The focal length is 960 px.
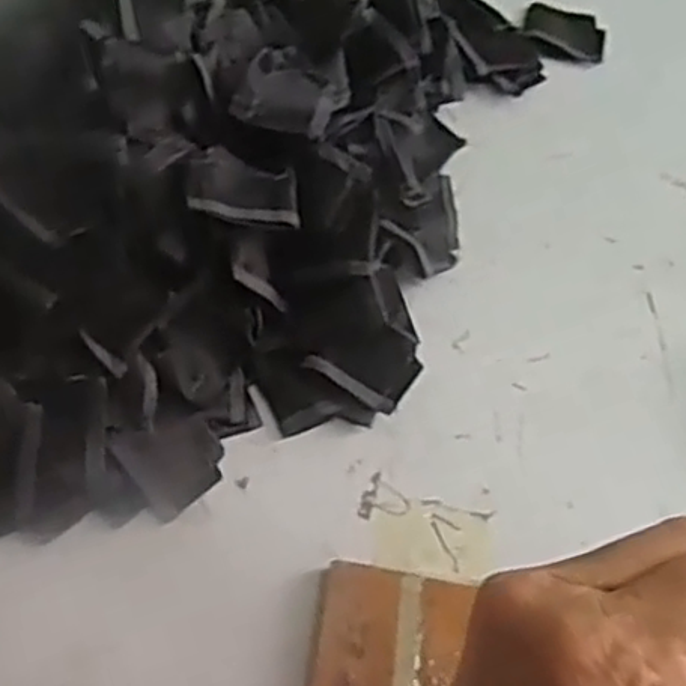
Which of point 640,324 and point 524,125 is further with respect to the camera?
point 524,125

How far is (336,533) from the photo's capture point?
0.461 meters

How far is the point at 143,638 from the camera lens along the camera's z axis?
42.4 cm

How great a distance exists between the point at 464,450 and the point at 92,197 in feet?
0.728

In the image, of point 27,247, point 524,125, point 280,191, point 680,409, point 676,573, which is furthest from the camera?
point 524,125

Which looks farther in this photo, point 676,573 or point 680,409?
point 680,409

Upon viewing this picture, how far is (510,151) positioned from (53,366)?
33.0 centimetres

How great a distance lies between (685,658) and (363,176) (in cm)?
34.6

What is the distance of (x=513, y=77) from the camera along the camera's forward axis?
0.644 metres

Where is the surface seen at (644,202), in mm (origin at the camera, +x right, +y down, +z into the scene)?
(180, -83, 613)

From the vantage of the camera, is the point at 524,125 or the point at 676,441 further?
the point at 524,125

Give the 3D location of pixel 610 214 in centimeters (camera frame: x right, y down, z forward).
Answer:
(15.7, -7.5, 60.3)

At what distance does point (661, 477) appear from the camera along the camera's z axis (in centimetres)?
50.1

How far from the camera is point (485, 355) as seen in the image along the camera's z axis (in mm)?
532

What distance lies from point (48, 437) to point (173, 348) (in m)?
0.074

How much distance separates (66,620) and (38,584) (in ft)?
0.074

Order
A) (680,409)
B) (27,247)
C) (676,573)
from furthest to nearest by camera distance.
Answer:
(680,409) → (27,247) → (676,573)

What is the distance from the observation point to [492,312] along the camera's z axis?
1.806ft

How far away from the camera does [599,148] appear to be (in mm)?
631

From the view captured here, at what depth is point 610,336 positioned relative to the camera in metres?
0.553

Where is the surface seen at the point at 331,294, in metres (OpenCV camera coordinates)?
(-0.007, -0.024, 0.498)

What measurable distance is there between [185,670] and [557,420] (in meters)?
0.230

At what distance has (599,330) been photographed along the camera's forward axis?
1.817ft
